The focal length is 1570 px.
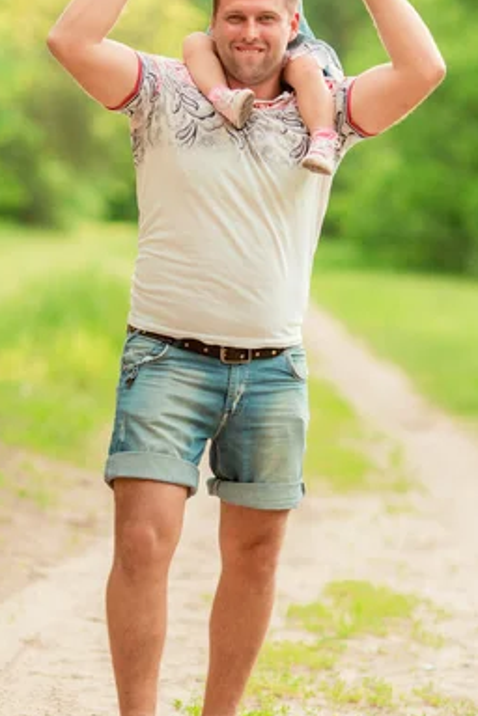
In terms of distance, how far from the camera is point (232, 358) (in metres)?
4.24

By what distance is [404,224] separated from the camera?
42.5m

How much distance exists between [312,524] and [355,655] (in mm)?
2764

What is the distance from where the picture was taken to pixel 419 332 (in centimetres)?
2276

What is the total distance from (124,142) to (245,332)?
46.0 metres

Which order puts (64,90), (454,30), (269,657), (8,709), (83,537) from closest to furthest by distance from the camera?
(8,709) → (269,657) → (83,537) → (454,30) → (64,90)

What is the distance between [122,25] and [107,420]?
35270mm

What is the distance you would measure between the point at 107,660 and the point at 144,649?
5.14 ft

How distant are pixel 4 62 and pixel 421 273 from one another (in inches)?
488

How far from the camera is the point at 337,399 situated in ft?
47.0

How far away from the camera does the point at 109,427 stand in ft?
38.1

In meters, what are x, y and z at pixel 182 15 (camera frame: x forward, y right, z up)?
(47.40, -1.73, 10.40)

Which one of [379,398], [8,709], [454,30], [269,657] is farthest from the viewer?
[454,30]

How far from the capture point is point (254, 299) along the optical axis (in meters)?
4.22

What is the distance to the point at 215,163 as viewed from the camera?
4.17 m

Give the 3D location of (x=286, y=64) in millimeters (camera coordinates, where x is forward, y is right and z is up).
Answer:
(4382, 134, 824)

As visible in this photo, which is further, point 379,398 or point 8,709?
point 379,398

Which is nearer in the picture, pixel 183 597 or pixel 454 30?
pixel 183 597

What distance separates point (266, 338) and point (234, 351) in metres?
0.09

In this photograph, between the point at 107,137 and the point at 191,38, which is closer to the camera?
the point at 191,38

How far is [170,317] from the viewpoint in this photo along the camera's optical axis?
166 inches

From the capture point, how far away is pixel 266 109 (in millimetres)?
4286

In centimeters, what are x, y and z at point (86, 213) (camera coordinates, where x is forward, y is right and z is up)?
(4830, -469, 445)
